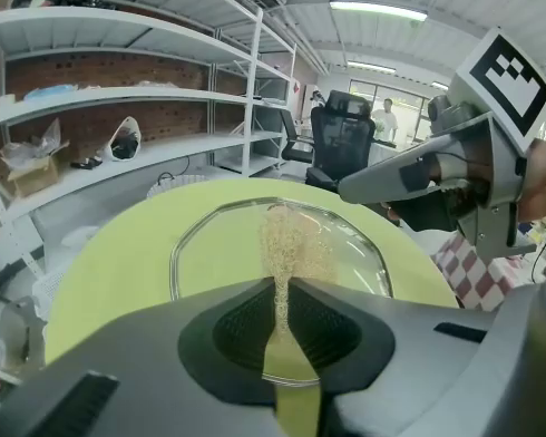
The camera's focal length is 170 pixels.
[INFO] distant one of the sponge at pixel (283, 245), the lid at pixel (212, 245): the lid
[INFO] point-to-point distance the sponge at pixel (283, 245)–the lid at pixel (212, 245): 15 centimetres
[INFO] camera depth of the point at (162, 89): 75 centimetres
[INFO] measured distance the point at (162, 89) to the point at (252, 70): 101 centimetres
